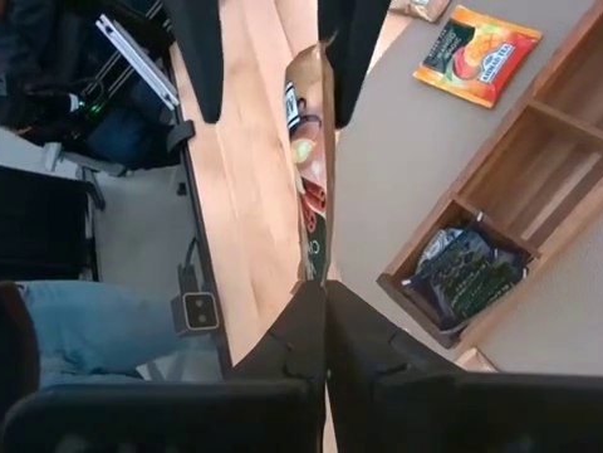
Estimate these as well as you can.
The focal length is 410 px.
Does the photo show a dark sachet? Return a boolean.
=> True
